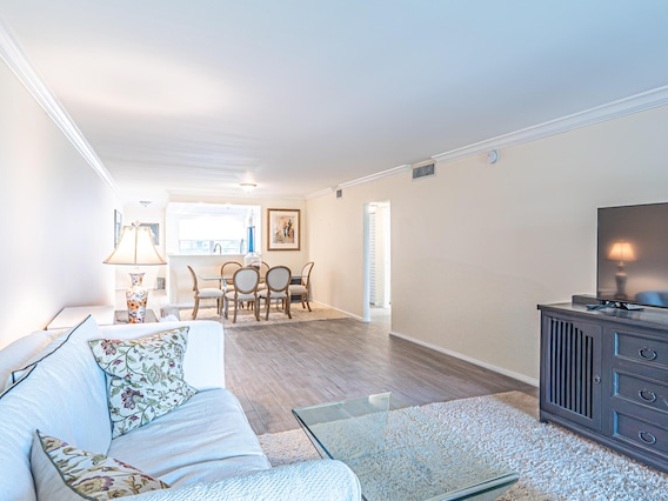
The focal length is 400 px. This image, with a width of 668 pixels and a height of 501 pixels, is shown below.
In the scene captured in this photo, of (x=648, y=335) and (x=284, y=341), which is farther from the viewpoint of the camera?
(x=284, y=341)

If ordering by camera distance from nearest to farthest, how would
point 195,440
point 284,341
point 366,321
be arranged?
point 195,440
point 284,341
point 366,321

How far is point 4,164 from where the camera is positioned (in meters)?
2.05

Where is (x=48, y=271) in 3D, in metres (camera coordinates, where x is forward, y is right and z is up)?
(2.82, -2.00, -0.14)

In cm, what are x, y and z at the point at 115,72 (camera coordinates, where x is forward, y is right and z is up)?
(246, -133, 109)

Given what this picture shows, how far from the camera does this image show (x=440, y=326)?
482 centimetres

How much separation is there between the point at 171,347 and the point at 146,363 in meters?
0.16

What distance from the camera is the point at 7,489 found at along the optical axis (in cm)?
78

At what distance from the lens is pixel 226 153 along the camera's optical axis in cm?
464

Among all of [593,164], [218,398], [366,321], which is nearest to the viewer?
[218,398]

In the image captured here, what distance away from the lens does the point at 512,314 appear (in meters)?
3.88

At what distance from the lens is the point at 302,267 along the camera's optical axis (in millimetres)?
8981

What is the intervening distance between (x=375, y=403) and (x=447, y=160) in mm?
3048

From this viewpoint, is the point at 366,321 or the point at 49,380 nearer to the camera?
the point at 49,380

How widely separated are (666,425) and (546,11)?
227 centimetres

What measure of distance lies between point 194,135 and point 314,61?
6.56 ft

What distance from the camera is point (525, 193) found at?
148 inches

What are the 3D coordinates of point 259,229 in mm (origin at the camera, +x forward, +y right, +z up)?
(8697, -1615, 446)

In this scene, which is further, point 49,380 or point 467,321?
point 467,321

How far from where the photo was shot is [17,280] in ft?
7.28

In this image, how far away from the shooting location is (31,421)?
105cm

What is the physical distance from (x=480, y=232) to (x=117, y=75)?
3.50 metres

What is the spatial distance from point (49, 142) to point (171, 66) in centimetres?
125
